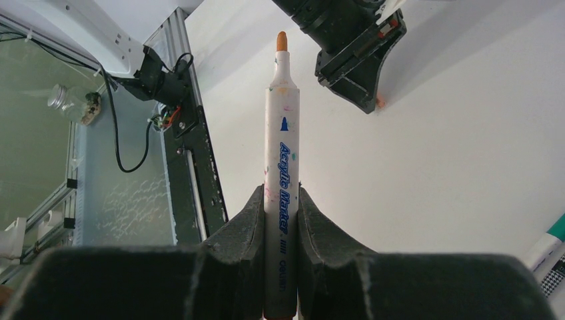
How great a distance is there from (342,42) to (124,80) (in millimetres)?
414

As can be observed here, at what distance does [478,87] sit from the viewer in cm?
31.9

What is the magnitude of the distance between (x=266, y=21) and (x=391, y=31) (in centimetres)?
35.0

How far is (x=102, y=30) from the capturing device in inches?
16.51

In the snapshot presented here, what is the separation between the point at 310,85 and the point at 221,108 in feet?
0.638

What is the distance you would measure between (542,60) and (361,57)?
188 mm

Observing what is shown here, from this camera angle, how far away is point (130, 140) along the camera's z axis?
2.340ft

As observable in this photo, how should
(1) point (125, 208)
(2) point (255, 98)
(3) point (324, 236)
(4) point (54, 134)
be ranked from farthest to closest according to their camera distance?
(4) point (54, 134) → (1) point (125, 208) → (2) point (255, 98) → (3) point (324, 236)

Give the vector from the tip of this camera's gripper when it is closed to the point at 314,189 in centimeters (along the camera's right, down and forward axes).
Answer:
(4.2, 2.3, 24.9)

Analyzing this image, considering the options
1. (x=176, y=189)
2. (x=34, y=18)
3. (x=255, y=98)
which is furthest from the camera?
(x=34, y=18)

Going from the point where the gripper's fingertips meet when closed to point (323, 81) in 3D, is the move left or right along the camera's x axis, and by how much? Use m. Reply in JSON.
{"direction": "right", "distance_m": 0.044}

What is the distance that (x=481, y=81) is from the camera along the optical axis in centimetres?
31.9

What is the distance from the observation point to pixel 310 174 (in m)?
0.409

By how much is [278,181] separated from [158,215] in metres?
0.538

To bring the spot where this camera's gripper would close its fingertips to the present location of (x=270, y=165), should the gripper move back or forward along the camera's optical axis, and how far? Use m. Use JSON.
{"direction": "back", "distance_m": 0.046}

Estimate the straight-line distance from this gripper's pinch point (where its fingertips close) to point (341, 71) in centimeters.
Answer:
20.4

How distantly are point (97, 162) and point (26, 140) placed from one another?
1047 millimetres

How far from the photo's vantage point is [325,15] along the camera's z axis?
27.4 cm

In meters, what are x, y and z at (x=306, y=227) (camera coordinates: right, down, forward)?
(0.007, 0.022, 0.093)

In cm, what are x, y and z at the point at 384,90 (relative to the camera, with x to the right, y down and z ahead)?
(13.2, -9.3, 38.2)

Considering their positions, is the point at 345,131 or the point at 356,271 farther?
the point at 345,131

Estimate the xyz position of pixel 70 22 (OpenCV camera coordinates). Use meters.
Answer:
(-0.287, -0.185, 0.381)

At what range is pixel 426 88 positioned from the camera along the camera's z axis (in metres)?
0.351

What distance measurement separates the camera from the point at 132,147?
0.701m

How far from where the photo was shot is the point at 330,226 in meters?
0.094

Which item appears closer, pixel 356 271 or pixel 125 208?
pixel 356 271
